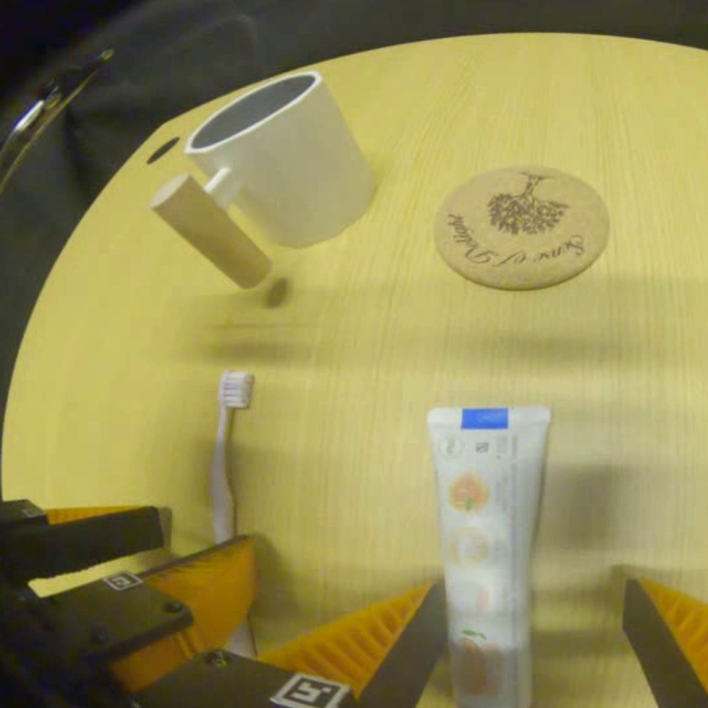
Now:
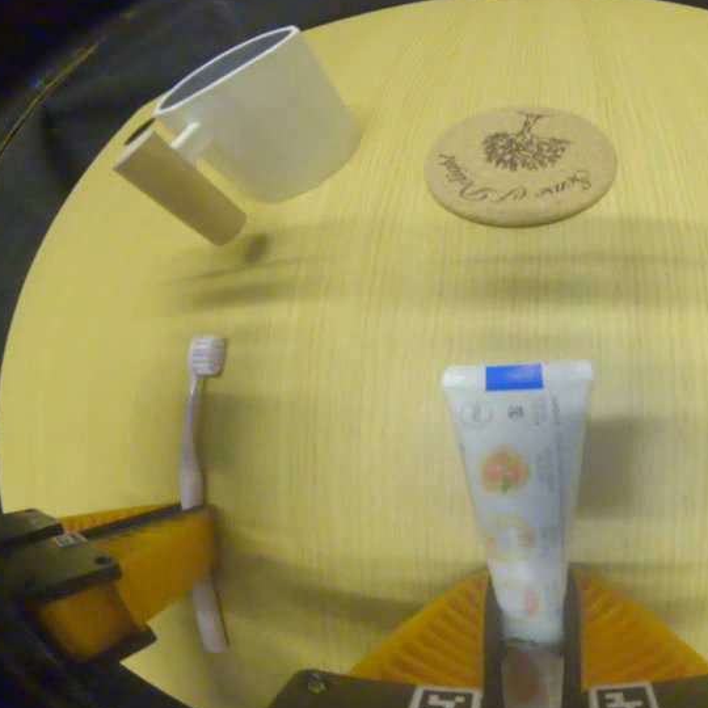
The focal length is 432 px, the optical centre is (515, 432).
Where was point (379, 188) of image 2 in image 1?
[393, 243]
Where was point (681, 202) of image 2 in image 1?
[666, 263]
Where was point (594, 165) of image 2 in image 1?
[588, 231]
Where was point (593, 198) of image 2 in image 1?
[585, 263]
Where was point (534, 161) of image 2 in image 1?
[534, 226]
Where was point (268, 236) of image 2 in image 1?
[289, 281]
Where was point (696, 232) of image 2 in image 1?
[678, 292]
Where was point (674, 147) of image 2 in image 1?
[664, 207]
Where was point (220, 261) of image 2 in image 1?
[246, 303]
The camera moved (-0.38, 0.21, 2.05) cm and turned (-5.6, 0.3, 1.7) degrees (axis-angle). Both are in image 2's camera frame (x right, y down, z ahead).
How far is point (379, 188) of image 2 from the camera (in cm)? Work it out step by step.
In image 1: (393, 243)
Lens distortion: too large to triangulate
Estimated depth ≈ 16.8 cm
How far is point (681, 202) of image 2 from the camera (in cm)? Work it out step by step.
In image 1: (666, 263)
Lens distortion: too large to triangulate
Estimated depth ≈ 15.4 cm
